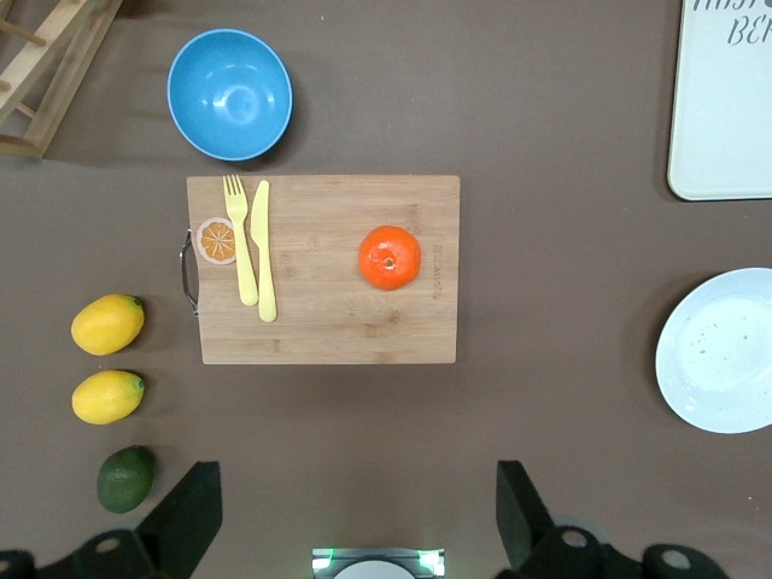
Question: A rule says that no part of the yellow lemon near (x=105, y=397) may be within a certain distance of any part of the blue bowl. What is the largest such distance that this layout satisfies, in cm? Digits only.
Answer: 29.2

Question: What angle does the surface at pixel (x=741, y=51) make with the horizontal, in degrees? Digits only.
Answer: 1

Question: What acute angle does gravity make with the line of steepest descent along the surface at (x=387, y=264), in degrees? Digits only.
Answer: 85

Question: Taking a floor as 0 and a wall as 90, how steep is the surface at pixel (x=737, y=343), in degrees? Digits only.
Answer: 1

